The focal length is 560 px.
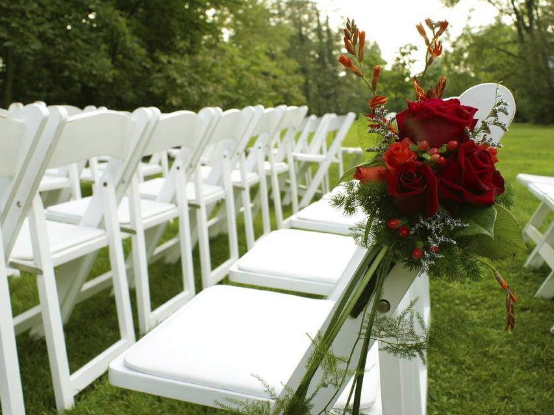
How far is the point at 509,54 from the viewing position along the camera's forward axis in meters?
25.1

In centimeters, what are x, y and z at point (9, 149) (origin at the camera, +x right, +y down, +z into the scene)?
(-84, -18, 174)

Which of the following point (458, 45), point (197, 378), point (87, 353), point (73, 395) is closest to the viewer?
point (197, 378)

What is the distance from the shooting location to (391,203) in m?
0.82

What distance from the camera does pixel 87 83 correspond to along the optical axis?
902cm

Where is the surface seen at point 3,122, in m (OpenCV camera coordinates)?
(-0.82, -0.26, 1.68)

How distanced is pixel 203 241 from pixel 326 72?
25716 mm

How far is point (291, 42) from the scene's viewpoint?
30229 mm

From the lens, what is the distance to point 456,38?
97.5 ft

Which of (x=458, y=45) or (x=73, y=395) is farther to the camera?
(x=458, y=45)

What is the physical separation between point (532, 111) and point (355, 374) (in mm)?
25006

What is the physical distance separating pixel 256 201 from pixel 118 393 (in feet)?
10.0

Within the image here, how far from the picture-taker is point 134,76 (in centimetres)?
1051

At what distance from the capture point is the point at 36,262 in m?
2.05

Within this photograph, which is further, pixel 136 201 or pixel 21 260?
pixel 136 201

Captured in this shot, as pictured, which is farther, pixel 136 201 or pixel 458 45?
pixel 458 45

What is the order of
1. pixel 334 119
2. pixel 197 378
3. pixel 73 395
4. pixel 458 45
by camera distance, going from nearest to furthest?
pixel 197 378 → pixel 73 395 → pixel 334 119 → pixel 458 45

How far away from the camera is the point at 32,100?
32.0 feet

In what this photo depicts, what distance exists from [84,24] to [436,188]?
8.99m

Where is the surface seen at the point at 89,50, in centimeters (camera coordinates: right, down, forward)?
(-283, -238, 841)

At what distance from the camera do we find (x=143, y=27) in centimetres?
1097

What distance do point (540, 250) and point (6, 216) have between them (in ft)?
10.1

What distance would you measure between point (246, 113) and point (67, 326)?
5.77 ft
